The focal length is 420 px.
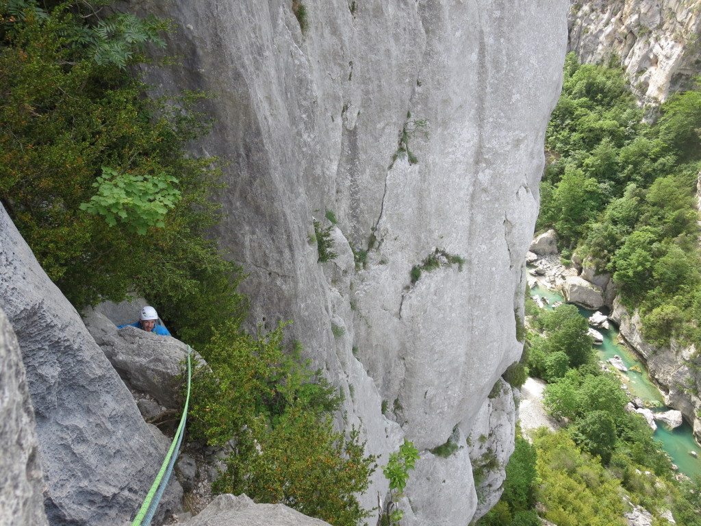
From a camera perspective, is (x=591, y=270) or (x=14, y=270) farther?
(x=591, y=270)

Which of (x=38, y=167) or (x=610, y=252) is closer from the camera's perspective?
(x=38, y=167)

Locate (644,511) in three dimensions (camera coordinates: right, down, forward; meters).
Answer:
(16.87, 14.24, 23.92)

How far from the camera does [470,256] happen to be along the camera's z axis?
1391cm

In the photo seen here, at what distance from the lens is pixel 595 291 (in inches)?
1502

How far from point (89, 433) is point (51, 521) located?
27.5 inches

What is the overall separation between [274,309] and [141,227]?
13.0ft

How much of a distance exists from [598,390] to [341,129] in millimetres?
27420

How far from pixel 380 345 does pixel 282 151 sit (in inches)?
274

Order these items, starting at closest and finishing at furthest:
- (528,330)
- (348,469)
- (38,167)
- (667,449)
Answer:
(38,167), (348,469), (667,449), (528,330)

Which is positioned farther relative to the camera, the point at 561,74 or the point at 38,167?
the point at 561,74

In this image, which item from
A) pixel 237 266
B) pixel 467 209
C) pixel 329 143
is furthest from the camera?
pixel 467 209

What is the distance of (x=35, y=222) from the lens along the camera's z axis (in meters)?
4.26

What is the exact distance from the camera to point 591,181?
4256cm

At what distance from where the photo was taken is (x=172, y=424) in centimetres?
529

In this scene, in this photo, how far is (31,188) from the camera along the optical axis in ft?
14.2

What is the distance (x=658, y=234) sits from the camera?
3644cm

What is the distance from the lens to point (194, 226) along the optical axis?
6855 millimetres

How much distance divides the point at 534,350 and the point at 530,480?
14339 millimetres

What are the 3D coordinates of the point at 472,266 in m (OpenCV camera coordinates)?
(4.08, 0.13, 14.00)

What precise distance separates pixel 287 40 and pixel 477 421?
1555 centimetres

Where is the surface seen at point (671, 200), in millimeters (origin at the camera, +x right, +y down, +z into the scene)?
(28585, -5583, 37156)

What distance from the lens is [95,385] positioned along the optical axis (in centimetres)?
398
